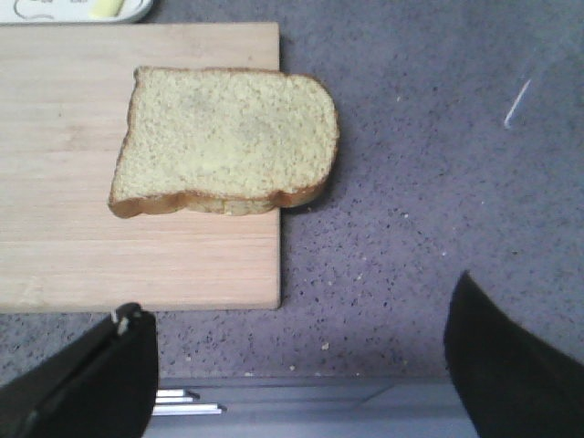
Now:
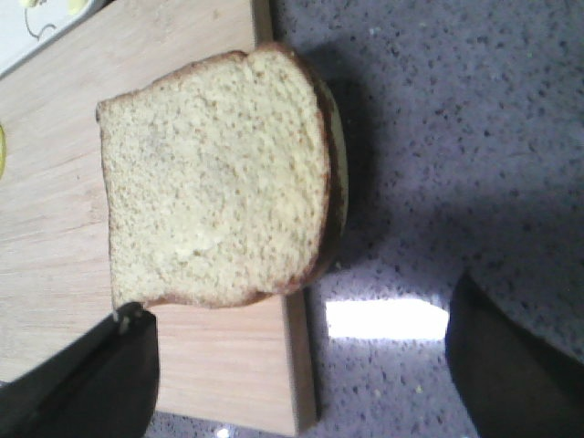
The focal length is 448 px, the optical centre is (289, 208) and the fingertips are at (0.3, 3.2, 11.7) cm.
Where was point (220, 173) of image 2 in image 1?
[258, 125]
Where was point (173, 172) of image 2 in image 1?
[213, 119]
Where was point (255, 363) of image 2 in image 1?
[244, 254]
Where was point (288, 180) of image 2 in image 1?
[311, 137]
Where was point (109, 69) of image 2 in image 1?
[133, 57]
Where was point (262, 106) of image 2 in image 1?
[297, 100]
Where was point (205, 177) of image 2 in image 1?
[244, 125]
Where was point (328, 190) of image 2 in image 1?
[337, 146]
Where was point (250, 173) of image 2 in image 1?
[283, 129]
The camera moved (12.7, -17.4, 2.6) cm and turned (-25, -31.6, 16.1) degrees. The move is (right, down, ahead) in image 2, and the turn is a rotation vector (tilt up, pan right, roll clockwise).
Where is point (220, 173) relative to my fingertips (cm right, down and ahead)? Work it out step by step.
Same point in image 1: (258, 125)
Lens distortion: small
Without the rotation = (258, 125) rotated by (25, 31.6, -16.1) degrees = (480, -167)
Parallax in y = -167 − 173 = -340 px
Pixels from centre = -167 − 208 = -375 px
Depth = (focal length × move down − pixels from centre × move ahead) / parallax = (448 × (-17.4) − (-375) × 2.6) / (-340) = (-7795.2 − (-975)) / (-340) = -6820.2 / (-340) = 20.1 cm
Right of the camera = (x − centre x) × depth / focal length = (220 − 289) × 20.1 / 448 = -3.1 cm
Down from the camera = (y − centre y) × depth / focal length = (173 − 208) × 20.1 / 448 = -1.6 cm
From the fingertips = (right, down, depth) − fingertips = (-3.1, -1.6, 20.1) − (0.3, 3.2, 11.7) = (-3.4, -4.8, 8.4) cm
Between the fingers? no
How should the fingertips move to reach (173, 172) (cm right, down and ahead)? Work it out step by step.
Same point in image 1: (213, 119)
Lens distortion: small
Without the rotation = (213, 119) rotated by (25, 31.6, -16.1) degrees = (418, -141)
Parallax in y = -141 − 172 = -313 px
Pixels from centre = -141 − 208 = -349 px
Depth = (focal length × move down − pixels from centre × move ahead) / parallax = (448 × (-17.4) − (-349) × 2.6) / (-313) = (-7795.2 − (-907.4)) / (-313) = -6887.8 / (-313) = 22.0 cm
Right of the camera = (x − centre x) × depth / focal length = (173 − 289) × 22.0 / 448 = -5.7 cm
Down from the camera = (y − centre y) × depth / focal length = (172 − 208) × 22.0 / 448 = -1.8 cm
From the fingertips = (right, down, depth) − fingertips = (-5.7, -1.8, 22.0) − (0.3, 3.2, 11.7) = (-6.0, -5.0, 10.3) cm
Between the fingers? no
